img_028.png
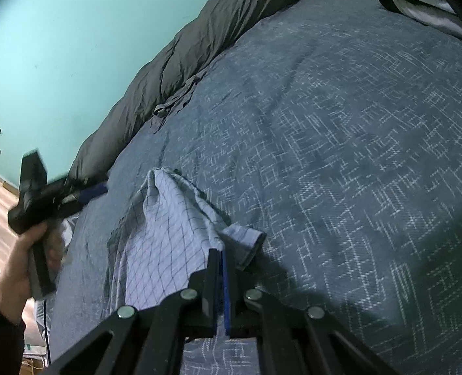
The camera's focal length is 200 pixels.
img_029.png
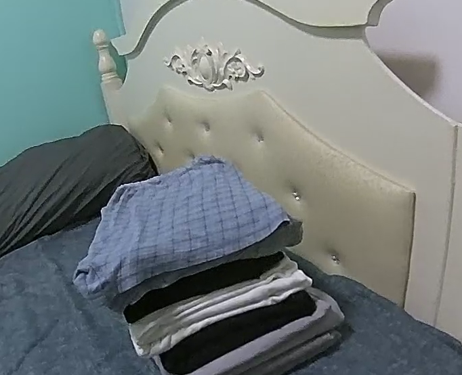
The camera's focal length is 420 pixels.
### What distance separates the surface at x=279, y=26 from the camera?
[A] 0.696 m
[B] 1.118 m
A

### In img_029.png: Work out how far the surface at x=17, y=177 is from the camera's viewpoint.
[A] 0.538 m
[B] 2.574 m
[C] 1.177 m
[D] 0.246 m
C

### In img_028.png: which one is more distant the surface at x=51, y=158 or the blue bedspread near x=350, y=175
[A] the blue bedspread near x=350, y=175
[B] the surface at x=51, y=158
B

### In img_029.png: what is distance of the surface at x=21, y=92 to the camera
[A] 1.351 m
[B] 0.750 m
A

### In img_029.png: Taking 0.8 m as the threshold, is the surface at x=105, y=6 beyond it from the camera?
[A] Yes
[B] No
A

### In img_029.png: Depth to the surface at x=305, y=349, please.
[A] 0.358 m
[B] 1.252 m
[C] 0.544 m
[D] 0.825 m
C

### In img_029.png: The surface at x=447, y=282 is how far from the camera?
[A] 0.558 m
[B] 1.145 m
A

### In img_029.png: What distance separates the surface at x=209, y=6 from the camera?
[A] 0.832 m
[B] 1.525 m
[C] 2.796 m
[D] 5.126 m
A

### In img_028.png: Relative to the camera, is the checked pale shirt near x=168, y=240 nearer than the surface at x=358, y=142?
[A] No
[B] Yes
A

